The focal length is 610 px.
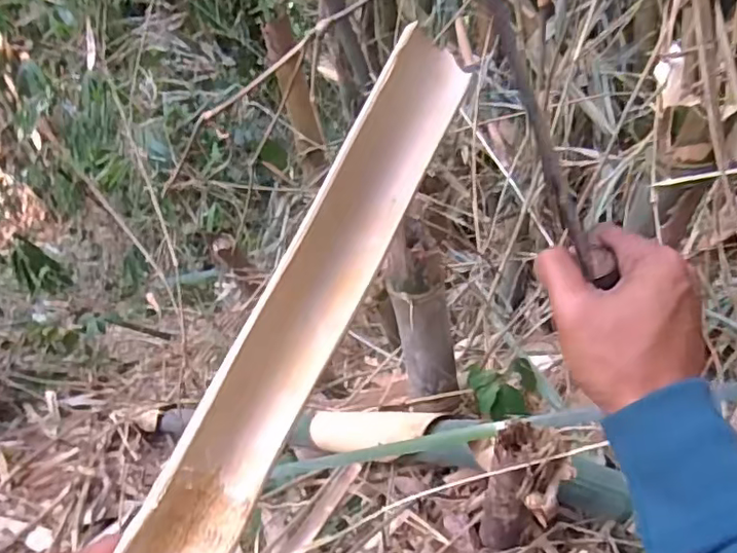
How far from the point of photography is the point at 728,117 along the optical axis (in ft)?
2.122

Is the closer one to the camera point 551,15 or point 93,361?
point 551,15

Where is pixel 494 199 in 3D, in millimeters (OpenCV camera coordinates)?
(348, -211, 1673)

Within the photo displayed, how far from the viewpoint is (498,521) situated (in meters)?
0.726

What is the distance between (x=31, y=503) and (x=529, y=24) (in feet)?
5.564

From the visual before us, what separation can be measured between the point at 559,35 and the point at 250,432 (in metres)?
1.456

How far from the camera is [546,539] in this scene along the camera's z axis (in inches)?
31.51

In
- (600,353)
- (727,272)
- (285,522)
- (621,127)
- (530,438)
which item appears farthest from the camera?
(621,127)

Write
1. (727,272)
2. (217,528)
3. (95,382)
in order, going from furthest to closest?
(95,382) > (727,272) > (217,528)

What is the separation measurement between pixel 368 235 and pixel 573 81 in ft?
4.394

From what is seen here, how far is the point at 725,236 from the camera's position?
1.220 m

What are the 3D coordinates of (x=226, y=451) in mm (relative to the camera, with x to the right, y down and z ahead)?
(-78, 96, 334)

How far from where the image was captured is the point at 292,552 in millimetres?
867

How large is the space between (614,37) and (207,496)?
1.481 metres

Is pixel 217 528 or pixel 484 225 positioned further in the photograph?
pixel 484 225

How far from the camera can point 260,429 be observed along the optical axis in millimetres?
340

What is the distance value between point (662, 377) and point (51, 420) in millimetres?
2050

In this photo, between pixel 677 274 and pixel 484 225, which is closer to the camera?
pixel 677 274

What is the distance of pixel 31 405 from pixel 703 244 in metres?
2.031

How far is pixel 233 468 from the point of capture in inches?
13.28

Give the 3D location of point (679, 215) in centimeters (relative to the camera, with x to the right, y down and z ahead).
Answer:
(37.0, -7.3, 72.3)

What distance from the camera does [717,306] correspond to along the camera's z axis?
1.209 m

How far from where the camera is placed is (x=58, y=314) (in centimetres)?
259.9
